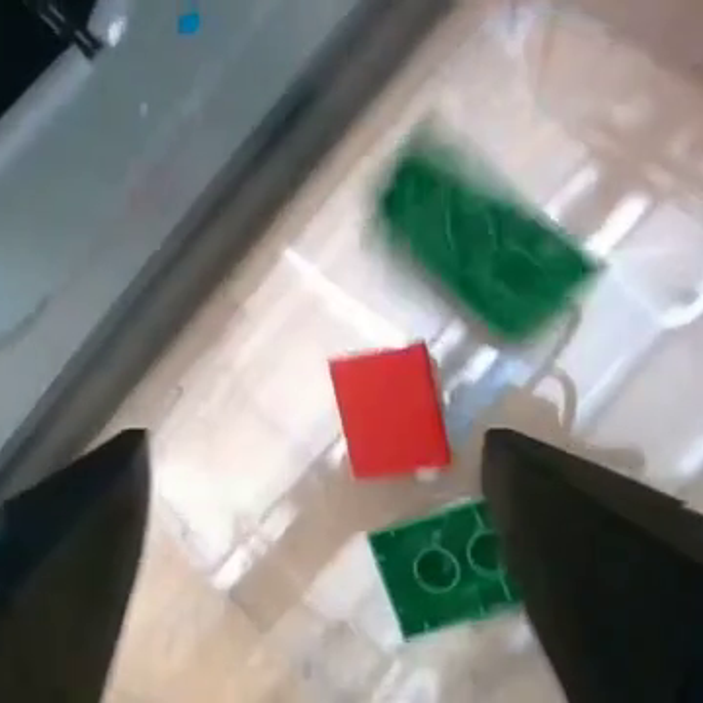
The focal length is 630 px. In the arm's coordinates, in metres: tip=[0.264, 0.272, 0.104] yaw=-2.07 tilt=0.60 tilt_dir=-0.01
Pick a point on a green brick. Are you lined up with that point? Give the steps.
Green brick: at (438, 553)
Going straight down, the gripper lands at: (382, 468)
Gap right in the picture ≈ 0.016 m
Gap up in the picture ≈ -0.025 m
Picture right, in the arm's axes = (cos(yaw), sin(yaw)) = (cos(-2.07), sin(-2.07)) = (-0.479, -0.878)
Picture up, in the arm's axes = (-sin(yaw), cos(yaw)) = (0.878, -0.479)
Move = gap right × picture right + gap up × picture up = 0.016 × (-0.479, -0.878) + (-0.025) × (0.878, -0.479) = (-0.030, -0.002) m
Target = tip + move = (0.264, 0.272) + (-0.030, -0.002) = (0.234, 0.270) m
Length of the move = √((-0.030)² + (-0.002)²) = 0.030 m
Lined up (within 0.02 m)? 0.030 ≥ 0.02, so no
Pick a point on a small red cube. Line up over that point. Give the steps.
Small red cube: at (385, 391)
Going straight down, the gripper lands at: (382, 468)
Gap right in the picture ≈ 0.002 m
Gap up in the picture ≈ 0.023 m
Picture right, in the arm's axes = (cos(yaw), sin(yaw)) = (cos(-2.07), sin(-2.07)) = (-0.479, -0.878)
Picture up, in the arm's axes = (-sin(yaw), cos(yaw)) = (0.878, -0.479)
Move = gap right × picture right + gap up × picture up = 0.002 × (-0.479, -0.878) + 0.023 × (0.878, -0.479) = (0.019, -0.013) m
Target = tip + move = (0.264, 0.272) + (0.019, -0.013) = (0.283, 0.259) m
Length of the move = √(0.019² + (-0.013)²) = 0.023 m
Already lined up (within 0.02 m)? 0.023 ≥ 0.02, so no
